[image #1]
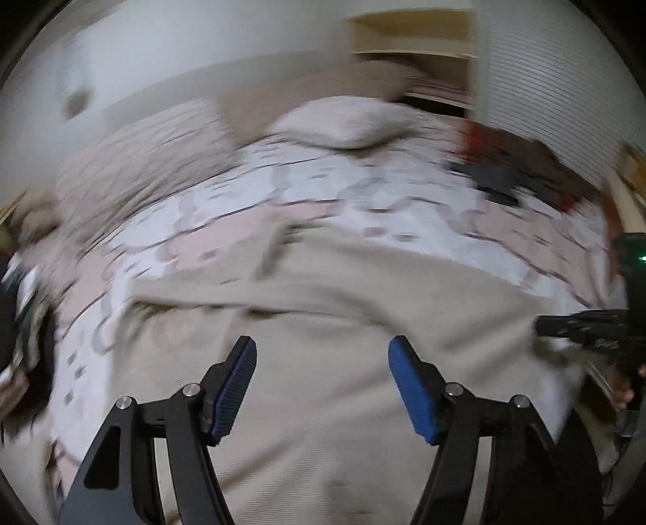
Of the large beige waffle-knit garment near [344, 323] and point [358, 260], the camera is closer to the large beige waffle-knit garment near [344, 323].
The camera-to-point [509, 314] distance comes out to 253 millimetres.
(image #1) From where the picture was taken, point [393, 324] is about 279 millimetres away.
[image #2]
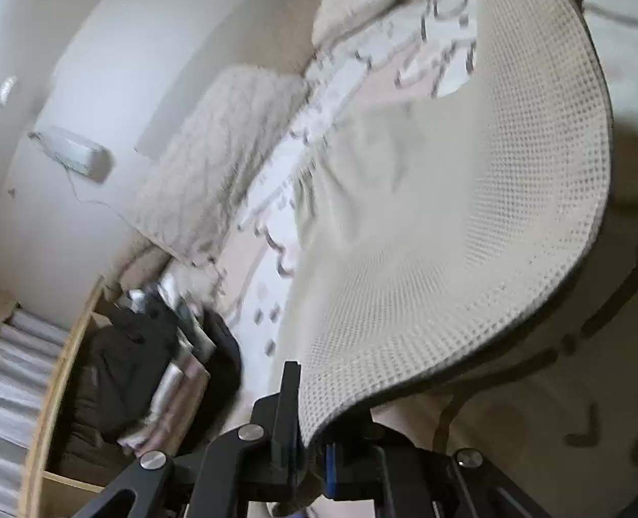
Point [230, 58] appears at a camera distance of 1109 millimetres.
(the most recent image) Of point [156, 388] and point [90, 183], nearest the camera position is point [156, 388].
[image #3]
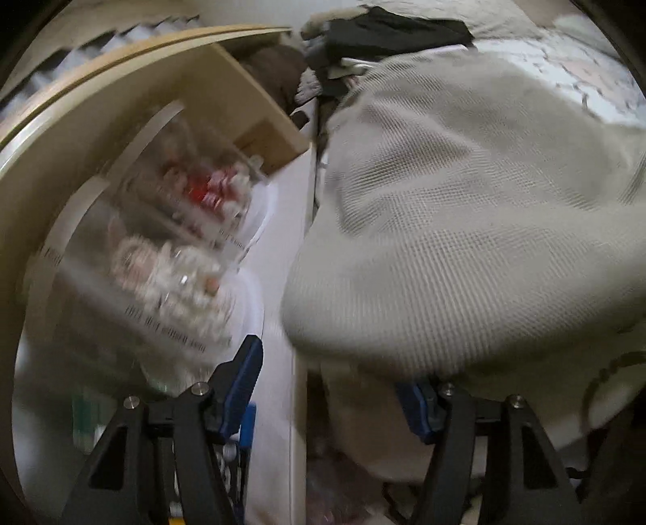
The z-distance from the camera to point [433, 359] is 78 millimetres.
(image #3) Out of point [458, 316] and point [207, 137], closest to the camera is point [458, 316].
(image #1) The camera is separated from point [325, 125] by 601 millimetres.
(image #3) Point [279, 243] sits 295 millimetres from the camera.
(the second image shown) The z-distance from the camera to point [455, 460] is 60 millimetres.
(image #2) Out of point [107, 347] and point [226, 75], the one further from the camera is point [226, 75].
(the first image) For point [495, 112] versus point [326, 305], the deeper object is point [495, 112].
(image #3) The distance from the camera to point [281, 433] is 182 millimetres.
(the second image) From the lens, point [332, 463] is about 67 millimetres away.
